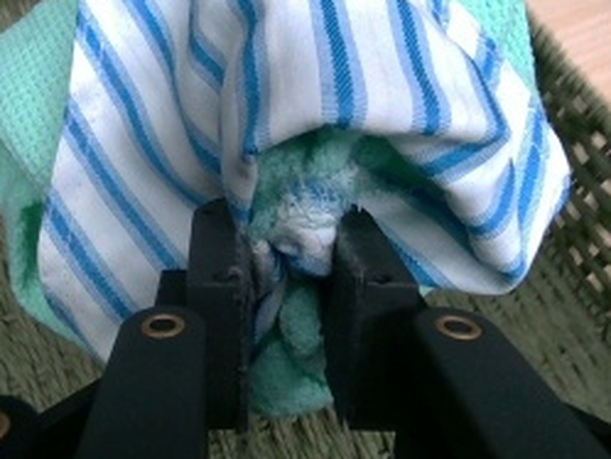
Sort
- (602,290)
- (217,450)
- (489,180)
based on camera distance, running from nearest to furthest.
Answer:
(489,180), (217,450), (602,290)

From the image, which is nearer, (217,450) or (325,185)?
(325,185)

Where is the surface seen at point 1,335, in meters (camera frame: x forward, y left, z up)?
(0.196, 0.120, -0.042)

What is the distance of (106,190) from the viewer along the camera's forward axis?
0.332 ft

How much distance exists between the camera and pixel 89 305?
0.333 ft

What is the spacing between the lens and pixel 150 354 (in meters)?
0.06

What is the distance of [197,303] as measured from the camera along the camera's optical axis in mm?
75

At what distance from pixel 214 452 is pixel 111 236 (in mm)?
122

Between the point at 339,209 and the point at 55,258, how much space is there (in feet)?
0.18

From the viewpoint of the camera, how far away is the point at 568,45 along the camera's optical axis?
289mm

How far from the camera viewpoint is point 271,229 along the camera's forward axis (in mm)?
95

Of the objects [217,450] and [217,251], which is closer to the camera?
[217,251]

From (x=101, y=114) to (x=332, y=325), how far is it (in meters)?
0.06

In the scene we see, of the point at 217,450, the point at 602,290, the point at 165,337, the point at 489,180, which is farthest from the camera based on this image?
the point at 602,290

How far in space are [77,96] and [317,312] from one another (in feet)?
0.20

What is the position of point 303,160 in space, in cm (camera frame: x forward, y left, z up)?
(9.3, 0.1, 1.2)

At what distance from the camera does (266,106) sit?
8.0cm

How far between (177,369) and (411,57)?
58mm

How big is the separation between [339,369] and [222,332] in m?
0.02

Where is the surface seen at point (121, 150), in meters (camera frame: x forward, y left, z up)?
(0.101, 0.037, 0.016)

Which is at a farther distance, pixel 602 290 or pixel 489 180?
pixel 602 290

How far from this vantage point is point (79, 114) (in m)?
0.10

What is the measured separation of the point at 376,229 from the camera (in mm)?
95
